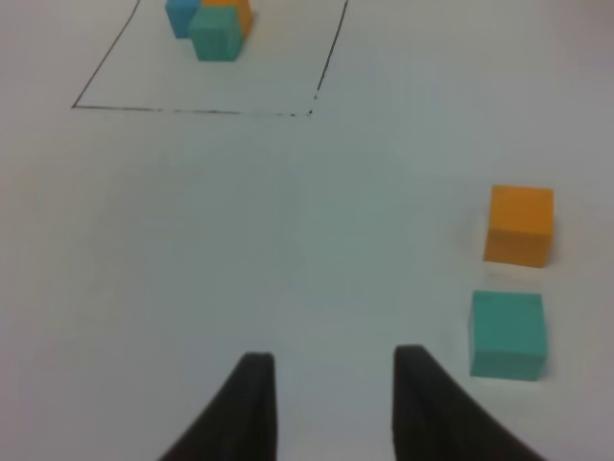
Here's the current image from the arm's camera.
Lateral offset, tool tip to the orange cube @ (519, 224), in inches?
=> 5.7 in right.
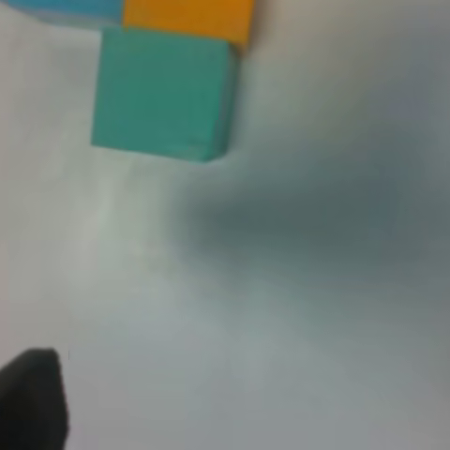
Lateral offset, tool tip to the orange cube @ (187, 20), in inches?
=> 0.8 in left.
